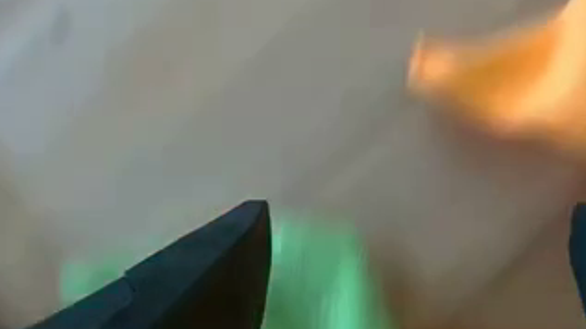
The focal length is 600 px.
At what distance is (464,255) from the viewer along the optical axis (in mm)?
254

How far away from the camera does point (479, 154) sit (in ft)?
0.831

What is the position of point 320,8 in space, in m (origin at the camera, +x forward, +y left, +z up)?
(0.271, -0.013, 0.071)

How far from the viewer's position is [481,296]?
25.2 centimetres

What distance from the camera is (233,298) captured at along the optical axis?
8.8cm

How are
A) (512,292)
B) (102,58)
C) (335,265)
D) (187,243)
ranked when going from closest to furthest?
(187,243)
(335,265)
(512,292)
(102,58)

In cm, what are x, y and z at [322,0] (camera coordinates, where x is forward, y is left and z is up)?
(27.1, -1.4, 7.5)

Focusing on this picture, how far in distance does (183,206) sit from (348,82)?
0.094 meters

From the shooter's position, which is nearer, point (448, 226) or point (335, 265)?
point (335, 265)

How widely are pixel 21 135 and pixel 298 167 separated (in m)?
0.137

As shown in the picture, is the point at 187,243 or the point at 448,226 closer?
the point at 187,243

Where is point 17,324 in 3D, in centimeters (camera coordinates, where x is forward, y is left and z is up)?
(30.4, 12.7, -7.4)

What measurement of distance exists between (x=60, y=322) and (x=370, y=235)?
0.671 feet

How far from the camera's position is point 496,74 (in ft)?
0.724

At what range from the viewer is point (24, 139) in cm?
30.5

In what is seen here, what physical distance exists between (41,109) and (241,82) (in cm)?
10.0

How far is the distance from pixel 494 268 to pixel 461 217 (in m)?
0.026

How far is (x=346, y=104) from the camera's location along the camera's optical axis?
0.878 ft

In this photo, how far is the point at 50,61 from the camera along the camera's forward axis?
30.3cm

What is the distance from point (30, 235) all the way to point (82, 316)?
255 millimetres

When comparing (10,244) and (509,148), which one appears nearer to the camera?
(509,148)

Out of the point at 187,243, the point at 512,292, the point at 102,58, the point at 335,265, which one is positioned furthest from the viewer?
the point at 102,58

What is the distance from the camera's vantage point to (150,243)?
28.9 centimetres
